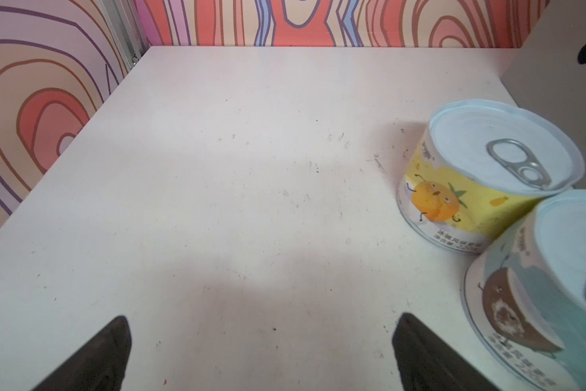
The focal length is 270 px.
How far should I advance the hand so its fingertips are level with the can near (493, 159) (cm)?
7.5
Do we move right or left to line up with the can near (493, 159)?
right
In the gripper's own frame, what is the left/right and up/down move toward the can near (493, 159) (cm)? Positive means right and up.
13.3, 3.1
